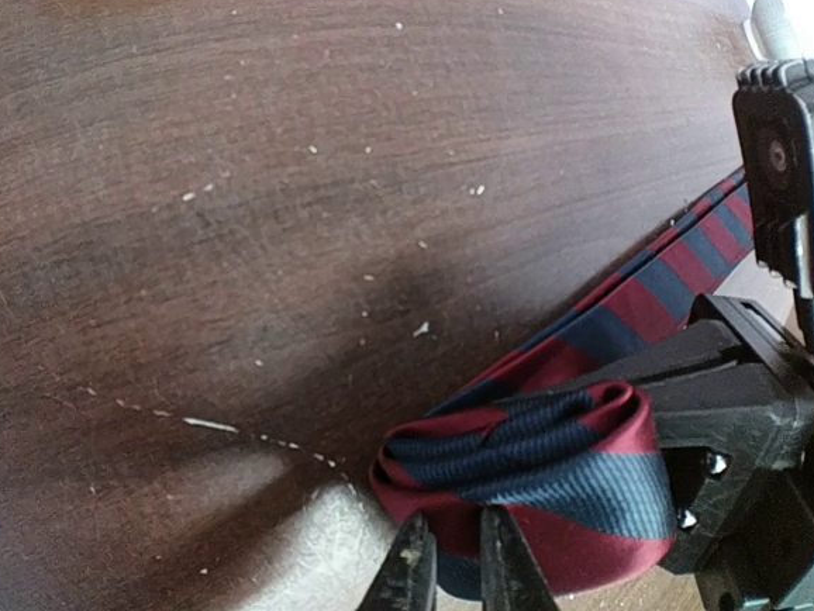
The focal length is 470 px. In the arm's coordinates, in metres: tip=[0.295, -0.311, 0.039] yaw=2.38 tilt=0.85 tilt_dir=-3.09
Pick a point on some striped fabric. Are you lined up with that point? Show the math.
Striped fabric: at (571, 459)
Where the gripper would land if lowered straight down: (458, 528)
Offset right in the picture ≈ 0.010 m
Offset up in the picture ≈ 0.018 m
Picture right, in the arm's axes = (cos(yaw), sin(yaw)) = (cos(2.38), sin(2.38)) = (-0.724, 0.690)
Picture up, in the arm's axes = (-sin(yaw), cos(yaw)) = (-0.690, -0.724)
Move = offset right × picture right + offset up × picture up = 0.010 × (-0.724, 0.690) + 0.018 × (-0.690, -0.724) = (-0.020, -0.006) m
Goal = tip + move = (0.295, -0.311) + (-0.020, -0.006) = (0.275, -0.317) m
Distance to move = √((-0.020)² + (-0.006)²) = 0.021 m
Lined up (within 0.02 m)? 0.021 ≥ 0.02, so no
